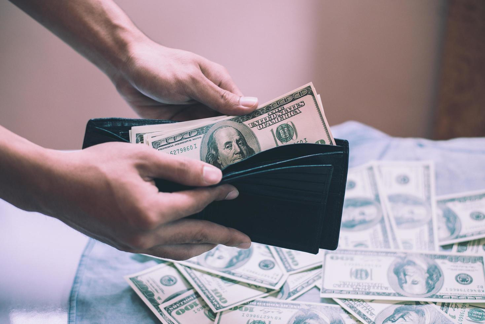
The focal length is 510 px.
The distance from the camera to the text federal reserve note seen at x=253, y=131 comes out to 43.6 cm.
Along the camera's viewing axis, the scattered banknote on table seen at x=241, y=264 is 45.7 cm out.
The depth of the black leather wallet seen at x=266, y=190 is 38.6 cm.
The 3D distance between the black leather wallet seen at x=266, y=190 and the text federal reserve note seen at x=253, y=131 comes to 6.9 cm.
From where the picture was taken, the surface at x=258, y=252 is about 47.8 cm away.
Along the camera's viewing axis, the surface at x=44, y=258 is 44.5 cm out.
